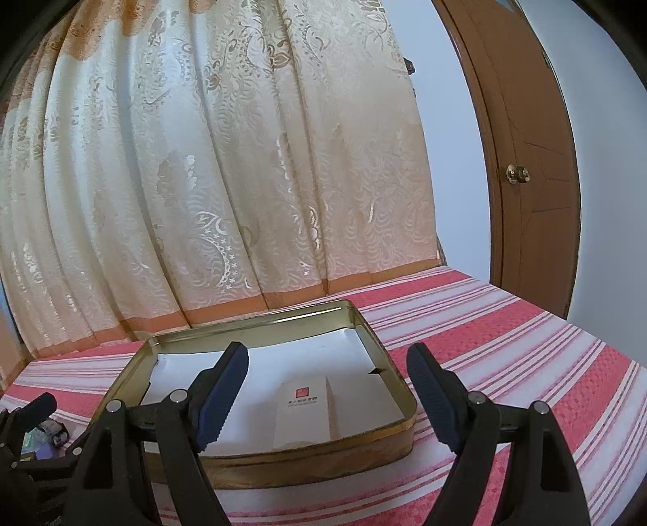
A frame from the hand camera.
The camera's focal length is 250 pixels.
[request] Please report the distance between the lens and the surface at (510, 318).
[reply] ~275 millimetres.
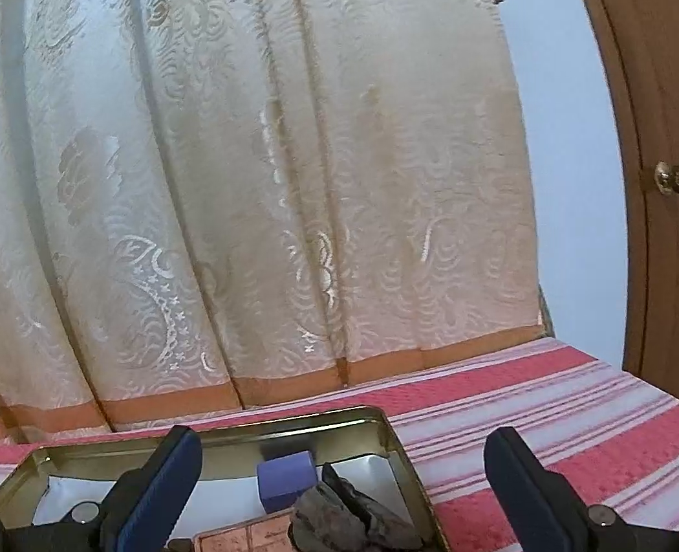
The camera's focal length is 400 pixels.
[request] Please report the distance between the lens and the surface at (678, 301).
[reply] ~572 millimetres.
